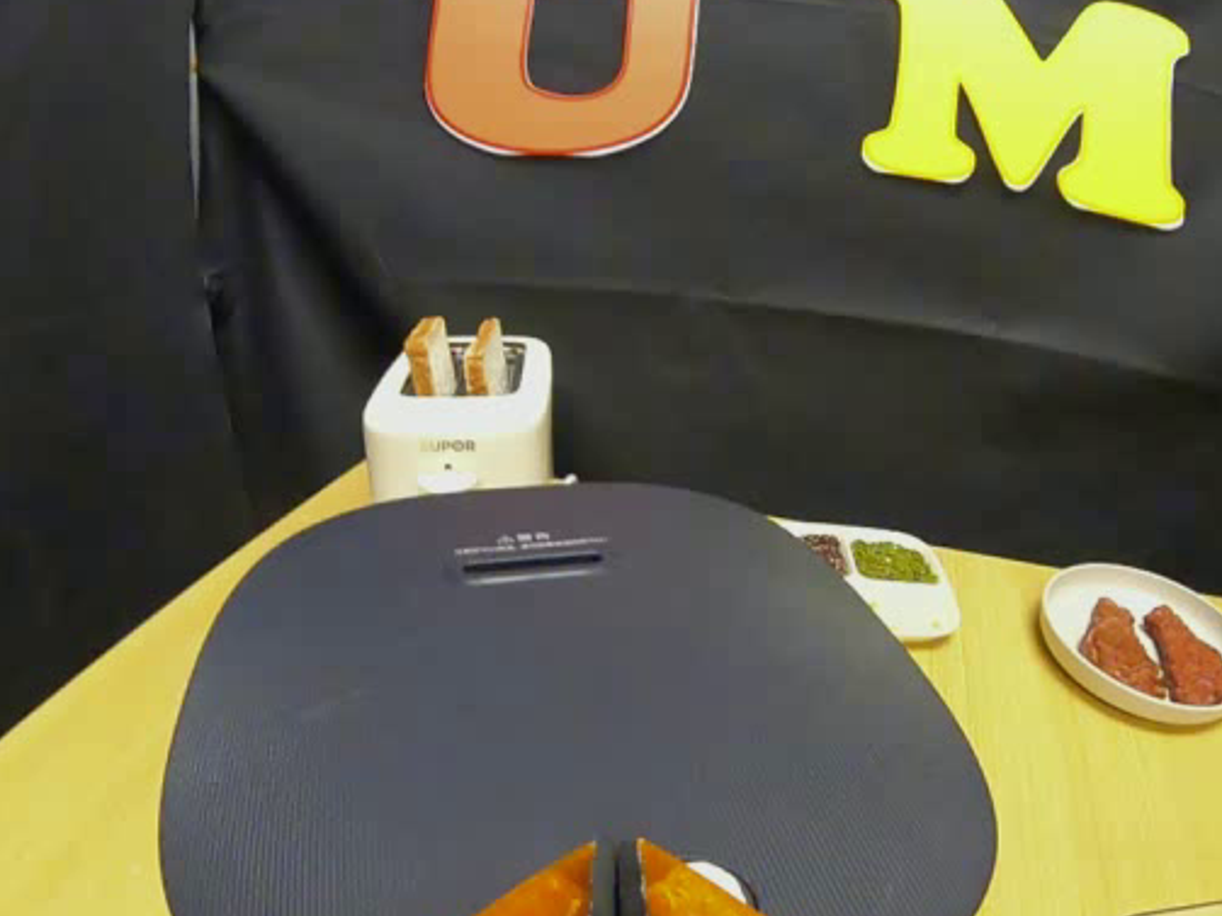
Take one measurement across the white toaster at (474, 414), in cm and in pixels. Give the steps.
Actual span ~ 12.2 cm
Edges: (363, 427), (551, 406)
Span in the image = sqrt((551 - 363)**2 + (427 - 406)**2) = 189 px
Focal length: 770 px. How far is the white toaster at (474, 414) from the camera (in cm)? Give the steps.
Depth = focal length * actual span / span in the image = 770 * 12.2 / 189 = 49.7 cm
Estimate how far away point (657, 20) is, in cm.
61.0
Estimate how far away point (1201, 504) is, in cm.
74.0
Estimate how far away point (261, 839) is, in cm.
14.4
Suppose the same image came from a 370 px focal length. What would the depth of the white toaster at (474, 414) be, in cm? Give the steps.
Depth = focal length * actual span / span in the image = 370 * 12.2 / 189 = 23.9 cm
